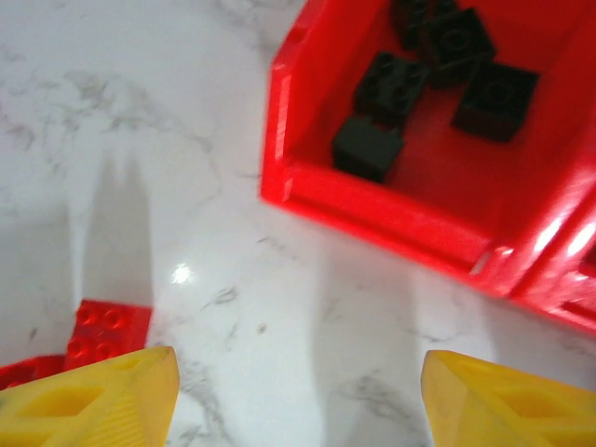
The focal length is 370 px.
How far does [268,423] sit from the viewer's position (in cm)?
17.9

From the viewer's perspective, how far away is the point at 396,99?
0.626 ft

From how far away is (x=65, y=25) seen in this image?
0.274m

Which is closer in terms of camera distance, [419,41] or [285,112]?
[285,112]

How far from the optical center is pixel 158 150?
23.2 centimetres

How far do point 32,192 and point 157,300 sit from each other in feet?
0.390

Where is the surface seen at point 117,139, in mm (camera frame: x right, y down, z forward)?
(-118, -57, 238)

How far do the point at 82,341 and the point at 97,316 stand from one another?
13 mm

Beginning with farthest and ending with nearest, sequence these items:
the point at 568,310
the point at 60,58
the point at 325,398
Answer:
the point at 60,58, the point at 325,398, the point at 568,310

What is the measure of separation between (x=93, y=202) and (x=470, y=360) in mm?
226

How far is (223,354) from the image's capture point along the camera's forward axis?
191mm

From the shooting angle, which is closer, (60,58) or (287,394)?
(287,394)

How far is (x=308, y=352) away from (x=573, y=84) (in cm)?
16.6

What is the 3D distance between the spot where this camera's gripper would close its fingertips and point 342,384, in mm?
98

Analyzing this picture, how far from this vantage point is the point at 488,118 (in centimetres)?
18.4

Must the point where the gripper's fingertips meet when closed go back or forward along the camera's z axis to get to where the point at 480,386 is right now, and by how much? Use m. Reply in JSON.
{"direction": "back", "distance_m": 0.023}

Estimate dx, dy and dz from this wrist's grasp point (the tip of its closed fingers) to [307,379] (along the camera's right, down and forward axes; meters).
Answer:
(0.004, 0.040, 0.089)

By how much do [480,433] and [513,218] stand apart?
0.109m

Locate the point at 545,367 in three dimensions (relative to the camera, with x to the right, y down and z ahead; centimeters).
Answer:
(11.5, 6.5, 16.9)

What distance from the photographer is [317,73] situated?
0.555ft

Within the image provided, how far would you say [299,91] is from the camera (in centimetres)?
15.7

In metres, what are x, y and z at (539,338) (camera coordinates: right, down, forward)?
(0.115, 0.053, 0.172)

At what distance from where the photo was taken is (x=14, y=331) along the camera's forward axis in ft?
0.693

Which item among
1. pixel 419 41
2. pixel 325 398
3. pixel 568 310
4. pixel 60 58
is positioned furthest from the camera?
pixel 60 58

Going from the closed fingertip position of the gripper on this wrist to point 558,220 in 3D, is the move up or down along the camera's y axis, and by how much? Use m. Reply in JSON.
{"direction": "up", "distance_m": 0.038}

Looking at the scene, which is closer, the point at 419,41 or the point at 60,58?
the point at 419,41

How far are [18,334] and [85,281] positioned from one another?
1.90 inches
